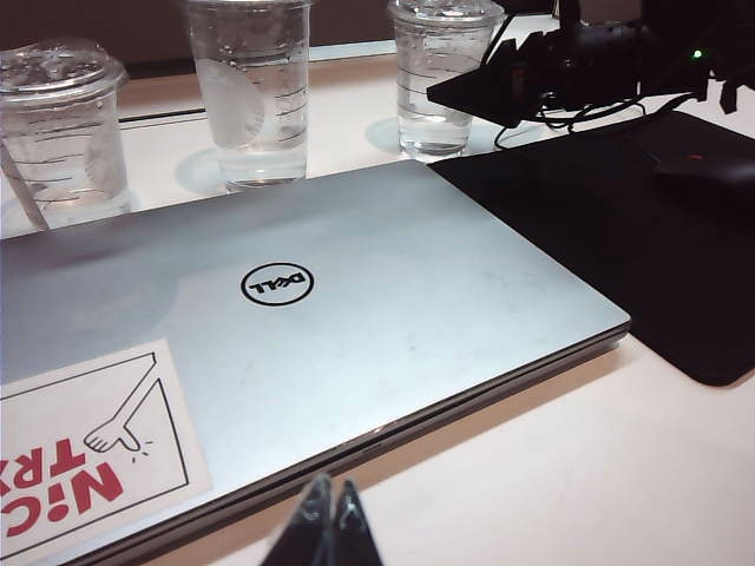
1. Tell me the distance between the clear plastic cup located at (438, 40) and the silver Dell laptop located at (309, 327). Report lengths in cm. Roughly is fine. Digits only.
27
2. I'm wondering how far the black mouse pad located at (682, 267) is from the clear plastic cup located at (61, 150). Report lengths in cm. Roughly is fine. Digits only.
39
